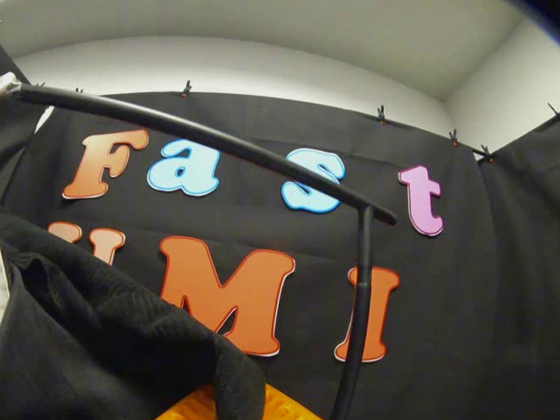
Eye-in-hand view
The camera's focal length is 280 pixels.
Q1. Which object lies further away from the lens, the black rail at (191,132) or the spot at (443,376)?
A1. The spot at (443,376).

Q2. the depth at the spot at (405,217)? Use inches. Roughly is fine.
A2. Roughly 31 inches.

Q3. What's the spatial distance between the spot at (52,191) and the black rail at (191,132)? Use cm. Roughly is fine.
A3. Roughly 95 centimetres.

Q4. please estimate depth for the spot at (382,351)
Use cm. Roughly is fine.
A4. Roughly 65 centimetres.

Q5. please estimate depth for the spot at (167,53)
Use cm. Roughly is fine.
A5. Roughly 149 centimetres.

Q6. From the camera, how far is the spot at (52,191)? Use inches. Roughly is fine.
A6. Roughly 30 inches.

